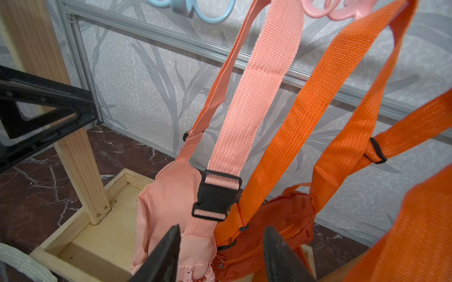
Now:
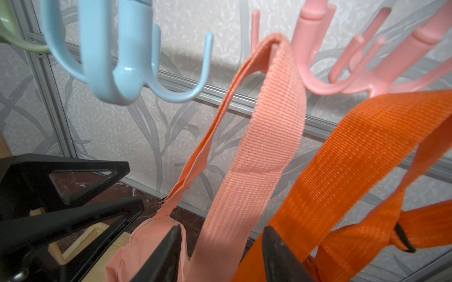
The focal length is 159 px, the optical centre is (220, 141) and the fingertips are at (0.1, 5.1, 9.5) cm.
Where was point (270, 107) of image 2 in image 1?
[276, 14]
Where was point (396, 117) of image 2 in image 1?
[365, 25]
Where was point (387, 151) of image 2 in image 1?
[357, 51]
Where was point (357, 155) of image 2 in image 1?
[339, 62]
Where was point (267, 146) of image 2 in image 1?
[274, 47]
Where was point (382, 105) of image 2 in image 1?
[359, 21]
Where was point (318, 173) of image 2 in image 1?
[312, 86]
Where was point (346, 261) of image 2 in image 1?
[333, 177]
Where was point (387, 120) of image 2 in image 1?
[359, 29]
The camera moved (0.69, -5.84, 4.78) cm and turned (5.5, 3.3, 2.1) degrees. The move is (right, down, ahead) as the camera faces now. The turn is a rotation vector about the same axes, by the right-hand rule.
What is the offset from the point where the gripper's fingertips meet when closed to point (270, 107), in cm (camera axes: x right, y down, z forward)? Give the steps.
Match in image 1: (276, 14)
Lens distortion: small, but non-square pixels can throw off triangulation
Estimated depth ≈ 7.6 cm
Right of the camera = (x - centre x) × depth / focal length = (270 - 220) × 7.6 / 159 = 2.4 cm
Down from the camera = (y - centre y) × depth / focal length = (107 - 141) × 7.6 / 159 = -1.6 cm
Offset = (right, down, depth) - fingertips = (2.4, -1.6, 7.6) - (0.1, 5.1, 9.5) = (2.3, -6.7, -1.9) cm
Would closing now pinch that exact spot? no
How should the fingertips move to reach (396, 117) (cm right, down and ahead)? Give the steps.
Match in image 1: (365, 25)
Lens distortion: small, but non-square pixels can throw off triangulation
Estimated depth ≈ 7.9 cm
Right of the camera = (x - centre x) × depth / focal length = (396 - 220) × 7.9 / 159 = 8.7 cm
Down from the camera = (y - centre y) × depth / focal length = (117 - 141) × 7.9 / 159 = -1.2 cm
Offset = (right, down, depth) - fingertips = (8.7, -1.2, 7.9) - (0.1, 5.1, 9.5) = (8.6, -6.3, -1.6) cm
Would closing now pinch that exact spot? no
